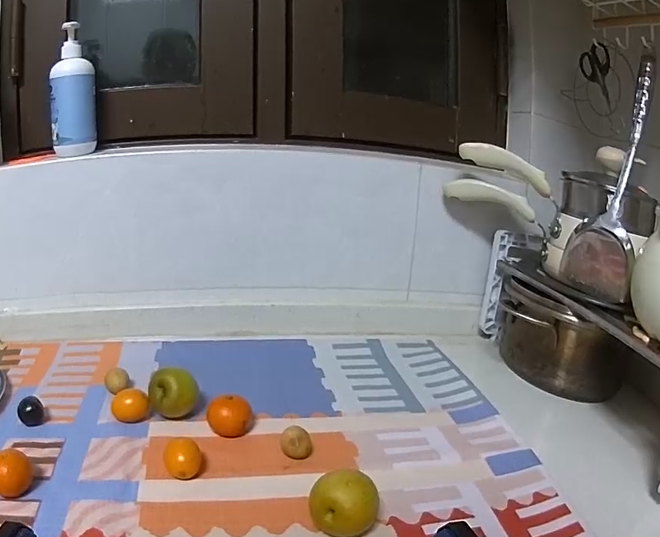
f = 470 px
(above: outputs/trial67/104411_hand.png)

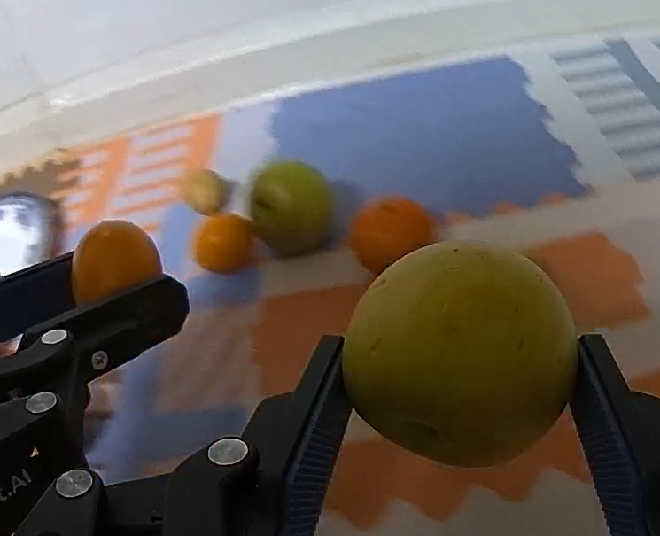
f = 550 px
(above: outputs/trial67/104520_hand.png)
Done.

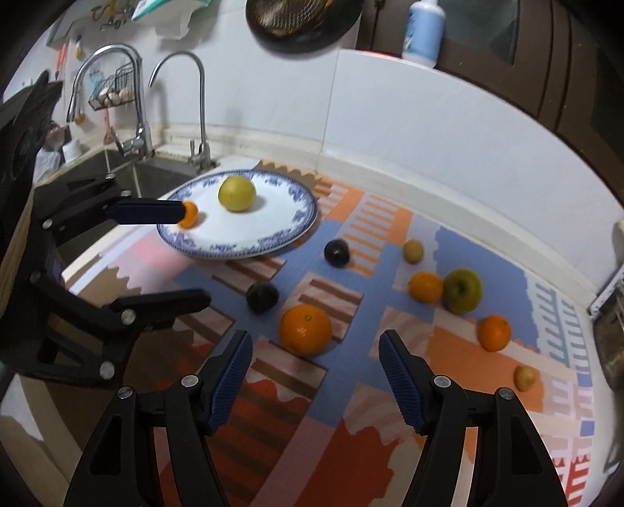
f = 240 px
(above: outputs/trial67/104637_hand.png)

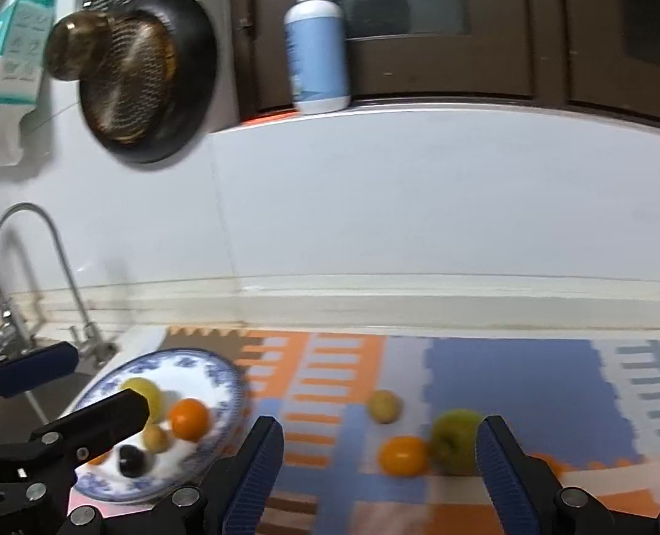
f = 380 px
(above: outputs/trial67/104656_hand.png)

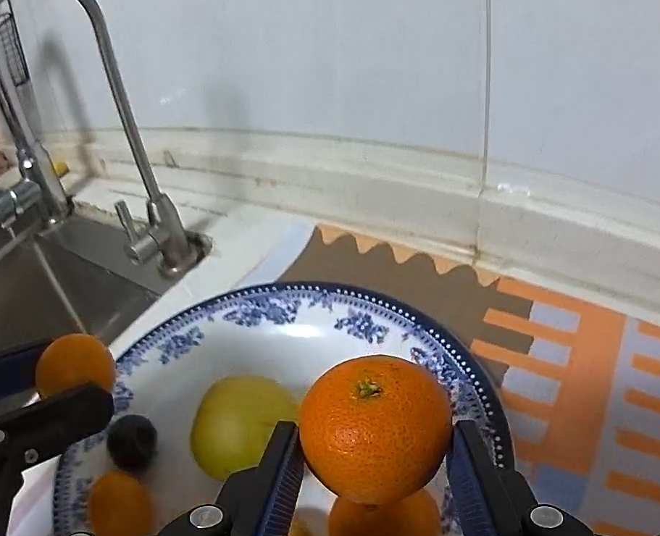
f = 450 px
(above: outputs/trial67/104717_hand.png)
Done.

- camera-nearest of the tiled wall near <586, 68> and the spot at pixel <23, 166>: tiled wall near <586, 68>
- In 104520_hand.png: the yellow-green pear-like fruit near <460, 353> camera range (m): 0.096
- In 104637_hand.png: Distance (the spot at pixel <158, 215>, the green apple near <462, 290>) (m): 0.271
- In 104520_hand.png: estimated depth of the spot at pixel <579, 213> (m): 0.261
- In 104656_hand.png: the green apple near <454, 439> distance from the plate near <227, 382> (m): 0.231
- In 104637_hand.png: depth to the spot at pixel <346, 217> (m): 0.328
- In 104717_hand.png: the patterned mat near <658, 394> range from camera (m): 0.173
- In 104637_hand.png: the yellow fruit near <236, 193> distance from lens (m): 0.274
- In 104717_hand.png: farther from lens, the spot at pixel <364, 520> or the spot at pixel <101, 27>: spot at pixel <101, 27>
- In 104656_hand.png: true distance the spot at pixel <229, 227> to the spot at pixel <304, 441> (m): 0.270
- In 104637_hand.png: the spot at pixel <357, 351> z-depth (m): 0.188
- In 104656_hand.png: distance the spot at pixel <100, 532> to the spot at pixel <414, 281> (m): 0.397
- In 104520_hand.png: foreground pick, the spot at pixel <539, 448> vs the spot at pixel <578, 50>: spot at pixel <539, 448>
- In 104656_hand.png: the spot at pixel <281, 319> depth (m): 0.469
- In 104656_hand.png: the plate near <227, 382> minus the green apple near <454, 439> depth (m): 0.133
